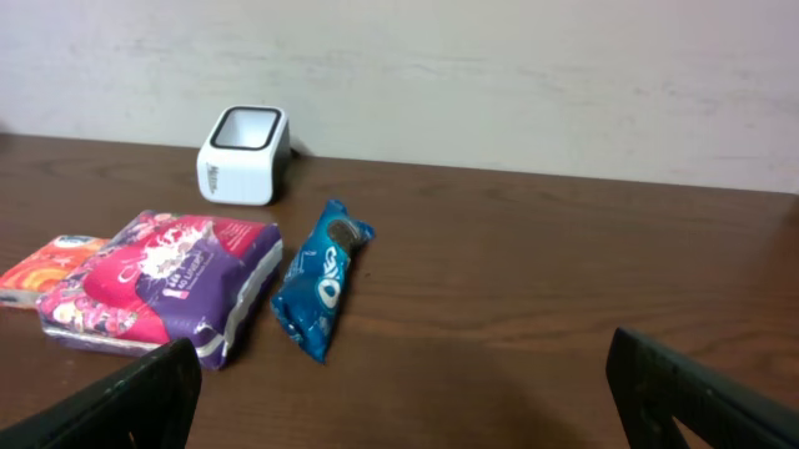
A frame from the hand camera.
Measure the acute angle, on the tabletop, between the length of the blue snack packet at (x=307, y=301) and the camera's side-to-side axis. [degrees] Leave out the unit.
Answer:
81
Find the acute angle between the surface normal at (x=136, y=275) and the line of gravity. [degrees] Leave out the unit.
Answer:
4
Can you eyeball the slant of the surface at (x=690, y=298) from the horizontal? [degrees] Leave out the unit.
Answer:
0
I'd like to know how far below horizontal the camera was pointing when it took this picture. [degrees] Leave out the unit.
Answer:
32
